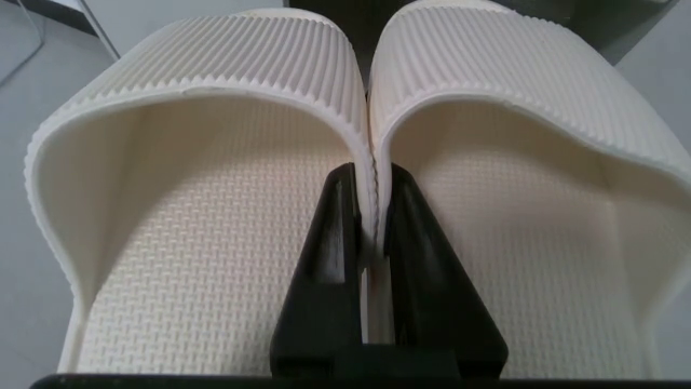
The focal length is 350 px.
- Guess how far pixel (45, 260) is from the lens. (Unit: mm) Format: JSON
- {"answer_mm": 684}
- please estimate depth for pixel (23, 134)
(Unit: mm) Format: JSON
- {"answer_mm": 830}
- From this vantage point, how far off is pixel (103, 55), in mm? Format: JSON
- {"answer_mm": 775}
